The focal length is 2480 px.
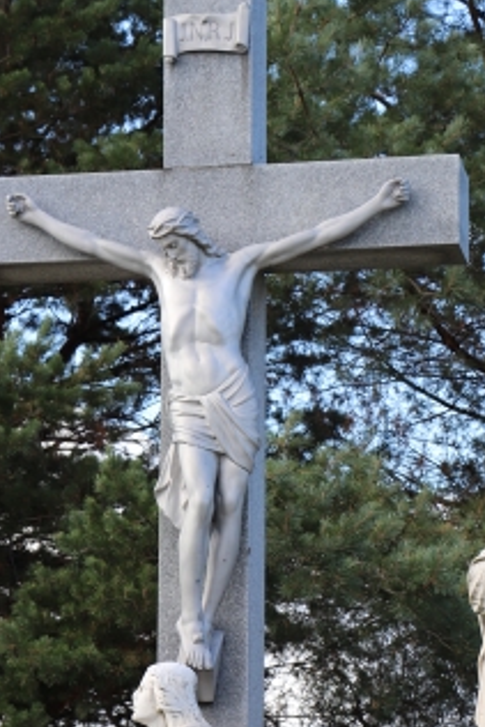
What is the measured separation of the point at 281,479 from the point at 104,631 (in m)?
1.36

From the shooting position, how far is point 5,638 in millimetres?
14170

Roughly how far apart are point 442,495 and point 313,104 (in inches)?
112

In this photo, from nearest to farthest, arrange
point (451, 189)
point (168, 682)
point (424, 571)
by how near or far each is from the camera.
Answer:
point (168, 682) < point (451, 189) < point (424, 571)

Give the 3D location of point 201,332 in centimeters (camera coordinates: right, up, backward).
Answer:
(-17, 12, -997)

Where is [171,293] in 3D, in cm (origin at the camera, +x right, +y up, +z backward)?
(-29, 28, -1008)

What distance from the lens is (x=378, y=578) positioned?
555 inches

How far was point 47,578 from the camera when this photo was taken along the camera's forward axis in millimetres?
14377

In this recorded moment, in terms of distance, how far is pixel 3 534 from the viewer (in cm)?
1566

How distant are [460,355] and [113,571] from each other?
373 cm

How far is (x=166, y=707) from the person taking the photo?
27.7 feet

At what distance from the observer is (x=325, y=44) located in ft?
50.7

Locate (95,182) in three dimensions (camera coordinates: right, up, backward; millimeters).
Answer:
(-622, 762, -10506)

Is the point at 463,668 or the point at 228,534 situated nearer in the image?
the point at 228,534

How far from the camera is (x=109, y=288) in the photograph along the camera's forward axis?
1718cm

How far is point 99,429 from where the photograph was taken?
16.0 meters

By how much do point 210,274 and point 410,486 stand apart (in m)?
6.89

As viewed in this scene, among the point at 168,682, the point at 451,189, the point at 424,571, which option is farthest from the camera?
the point at 424,571

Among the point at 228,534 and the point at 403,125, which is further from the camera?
the point at 403,125

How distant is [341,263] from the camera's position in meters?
10.4

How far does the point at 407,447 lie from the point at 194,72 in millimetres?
7060

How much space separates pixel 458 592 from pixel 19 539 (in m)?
3.05

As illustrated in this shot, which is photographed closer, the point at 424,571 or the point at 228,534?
the point at 228,534
